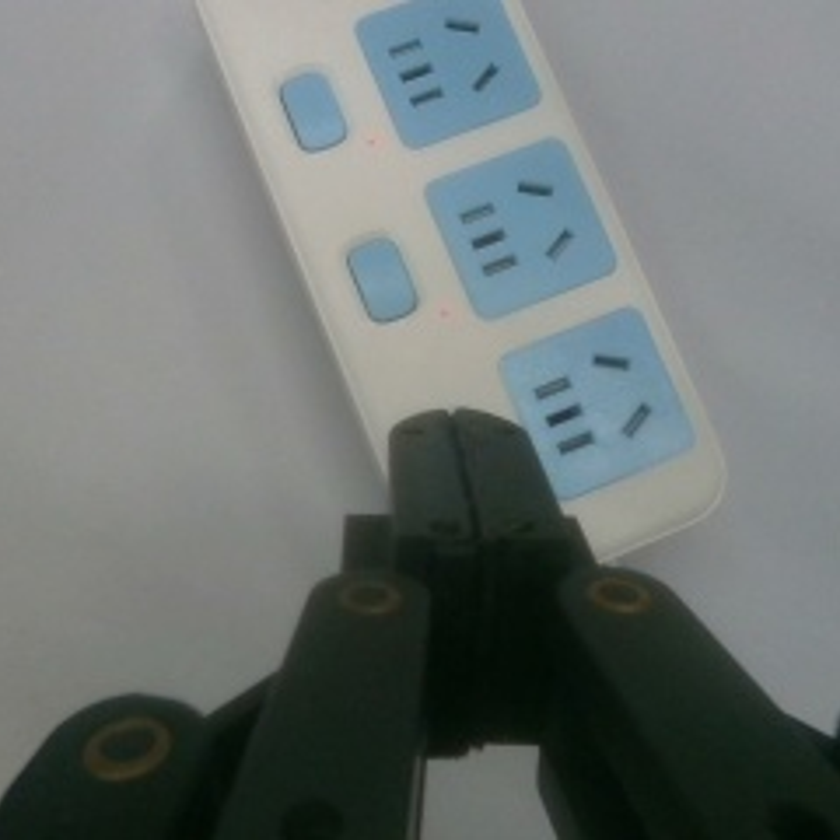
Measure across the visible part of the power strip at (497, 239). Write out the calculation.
Actual size ≈ 6.9 cm
Edge pixels: (322, 317), (604, 193)
Apparent size = √((604 − 322)² + (317 − 193)²) = 308 px
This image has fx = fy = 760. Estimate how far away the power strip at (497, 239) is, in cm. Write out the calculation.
Depth = focal length × actual size / apparent size = 760 × 6.9 / 308 = 17.0 cm
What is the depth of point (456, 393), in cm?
16.2
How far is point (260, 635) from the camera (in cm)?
18.4
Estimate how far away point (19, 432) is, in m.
0.188
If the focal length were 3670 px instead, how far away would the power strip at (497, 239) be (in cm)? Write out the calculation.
Depth = focal length × actual size / apparent size = 3670 × 6.9 / 308 = 82.2 cm
